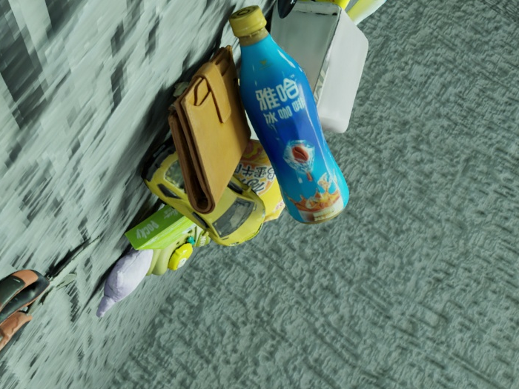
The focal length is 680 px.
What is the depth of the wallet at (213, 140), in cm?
60.3
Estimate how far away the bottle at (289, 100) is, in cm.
64.0
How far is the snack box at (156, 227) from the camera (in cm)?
85.3
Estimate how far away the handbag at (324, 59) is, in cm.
86.9
